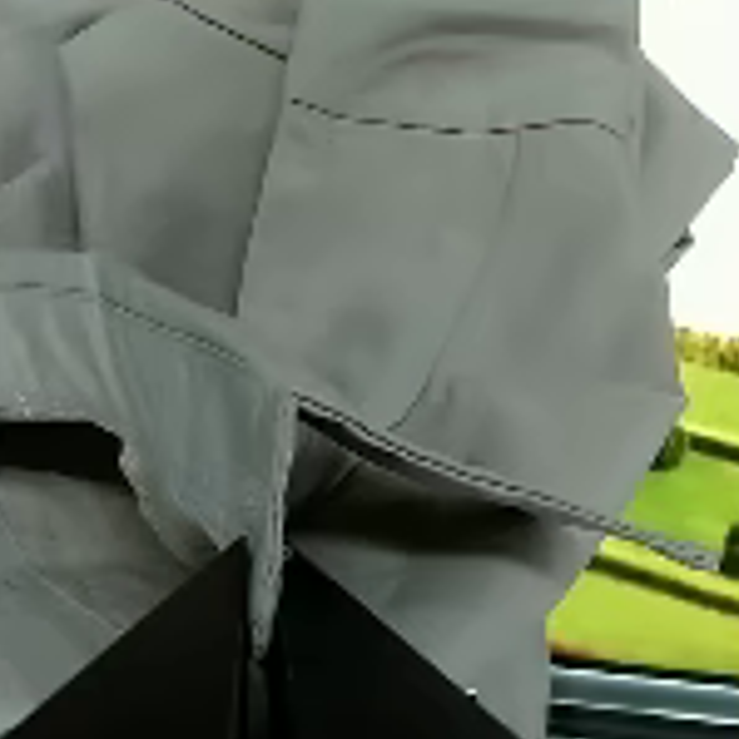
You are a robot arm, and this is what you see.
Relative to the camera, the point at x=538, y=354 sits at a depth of 0.384 m.
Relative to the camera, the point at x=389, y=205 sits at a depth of 0.389 m.
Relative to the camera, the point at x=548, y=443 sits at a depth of 0.376 m.
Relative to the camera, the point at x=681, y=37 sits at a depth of 0.403 m.
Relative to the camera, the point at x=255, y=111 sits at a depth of 0.410 m.
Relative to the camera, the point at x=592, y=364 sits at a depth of 0.384 m.
